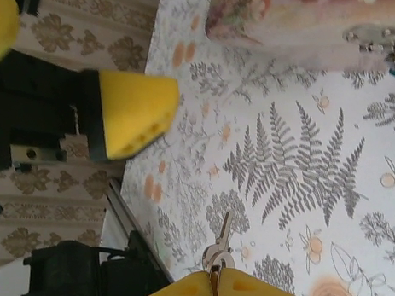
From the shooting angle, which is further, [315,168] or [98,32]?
[98,32]

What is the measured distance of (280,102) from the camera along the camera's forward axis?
10.84 inches

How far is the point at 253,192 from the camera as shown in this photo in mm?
290

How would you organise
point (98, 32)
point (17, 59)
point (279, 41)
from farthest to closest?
point (98, 32) > point (17, 59) > point (279, 41)

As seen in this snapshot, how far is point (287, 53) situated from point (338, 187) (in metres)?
0.09

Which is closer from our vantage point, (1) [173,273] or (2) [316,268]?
(2) [316,268]

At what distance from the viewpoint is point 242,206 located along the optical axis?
301 mm

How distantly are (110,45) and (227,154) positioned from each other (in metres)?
0.44

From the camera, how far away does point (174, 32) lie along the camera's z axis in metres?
0.51

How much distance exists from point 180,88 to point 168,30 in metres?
0.13

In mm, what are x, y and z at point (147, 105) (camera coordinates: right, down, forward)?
(-29, -25, 198)

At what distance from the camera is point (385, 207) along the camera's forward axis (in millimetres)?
183

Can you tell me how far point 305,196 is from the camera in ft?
0.78

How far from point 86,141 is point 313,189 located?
55.4 cm

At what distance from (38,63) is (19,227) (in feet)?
1.90

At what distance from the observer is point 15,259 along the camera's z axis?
683 millimetres

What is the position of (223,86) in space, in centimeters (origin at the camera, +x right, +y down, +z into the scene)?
(2.8, -6.6, 36.1)

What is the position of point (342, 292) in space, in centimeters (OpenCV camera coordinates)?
(9.0, 8.9, 19.8)

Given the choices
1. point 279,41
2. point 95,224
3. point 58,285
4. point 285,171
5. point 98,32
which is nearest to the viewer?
point 279,41

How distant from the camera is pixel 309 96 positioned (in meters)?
0.25

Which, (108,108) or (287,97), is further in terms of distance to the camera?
(287,97)

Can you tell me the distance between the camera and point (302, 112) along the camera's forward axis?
0.822 feet
